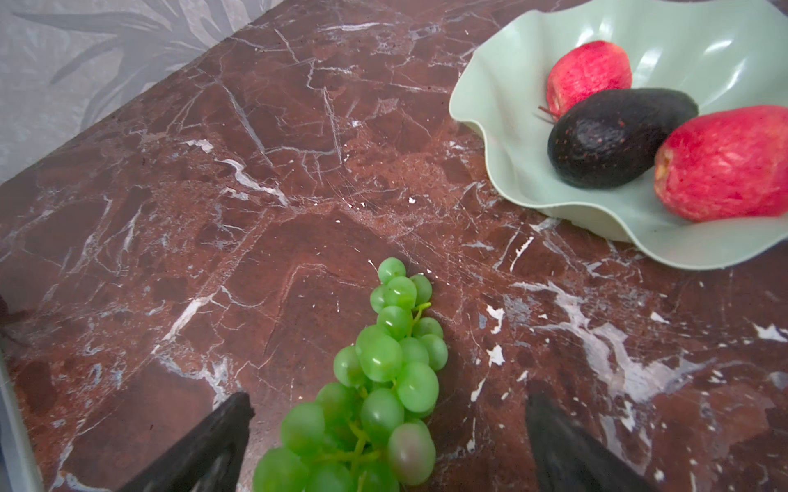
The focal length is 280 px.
**Question:** What is the vertical displacement of the red apple near column 696, row 171 from the gripper axis in the tool frame? Report lengths in centimetres.
**Answer:** up by 5.6 centimetres

**Question:** Figure out whether the fruit bowl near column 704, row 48 lies left or right of the hand.
**Answer:** right

**Question:** lateral offset of the red apple near column 696, row 171 from the end effector's fingertips. Report lengths in centimetres.
**Answer:** right by 16.2 centimetres

**Question:** Is the avocado to the gripper's left or to its right?
**Answer:** right

**Question:** The avocado: how far above or below the gripper axis, as the wrist camera sees it? Report lengths in centimetres.
**Answer:** up by 6.8 centimetres

**Question:** Which way, up or down in its own camera frame, should the end effector shift to point directly at the fruit bowl?
**Answer:** up

